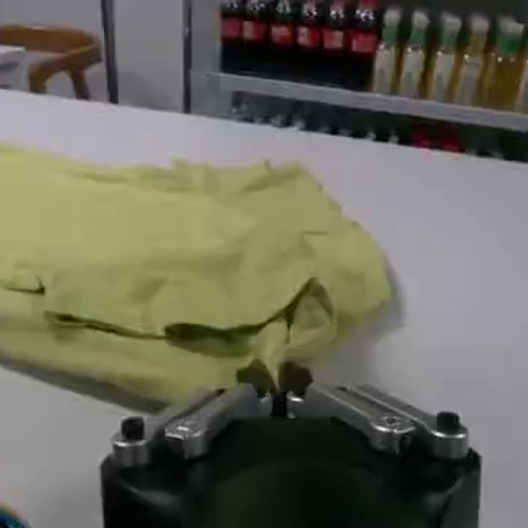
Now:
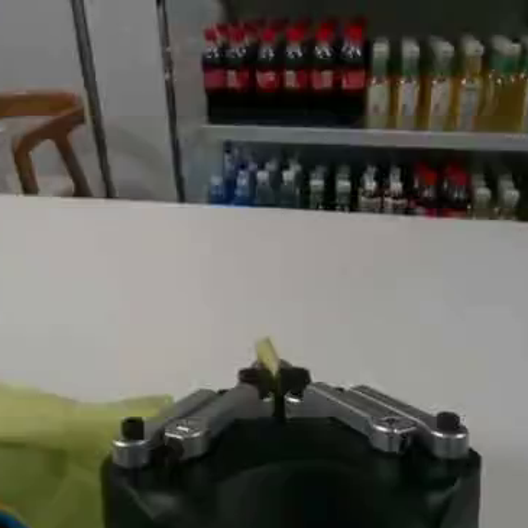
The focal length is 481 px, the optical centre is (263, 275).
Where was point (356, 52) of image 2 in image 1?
[368, 16]
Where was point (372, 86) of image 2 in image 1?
[380, 50]
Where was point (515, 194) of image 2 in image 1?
hidden
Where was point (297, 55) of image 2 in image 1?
[312, 14]
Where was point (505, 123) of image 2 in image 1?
[501, 101]
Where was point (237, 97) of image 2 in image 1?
[251, 48]
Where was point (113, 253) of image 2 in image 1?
[127, 140]
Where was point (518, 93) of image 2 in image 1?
[516, 72]
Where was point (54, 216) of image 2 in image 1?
[74, 112]
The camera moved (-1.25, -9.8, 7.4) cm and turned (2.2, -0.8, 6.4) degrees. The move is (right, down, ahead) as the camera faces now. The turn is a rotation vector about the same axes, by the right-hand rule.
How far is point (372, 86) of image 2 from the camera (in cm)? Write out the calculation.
Match in image 1: (380, 50)
Lens distortion: small
Without the rotation = (380, 50) rotated by (-2.2, 0.8, -6.4) degrees = (361, 60)
Disparity in y = 60 - 86 = -26 px
Pixels from centre = 60 - 275 = -215 px
Depth = (focal length × move down - pixels from centre × move ahead) / disparity = (481 × (-9.8) - (-215) × 7.4) / (-26) = (-4713.8 - (-1591)) / (-26) = -3122.8 / (-26) = 120.1 cm
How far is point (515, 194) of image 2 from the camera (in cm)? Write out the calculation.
Match in image 1: hidden, so can't triangulate
Estimated depth ≈ 123.3 cm
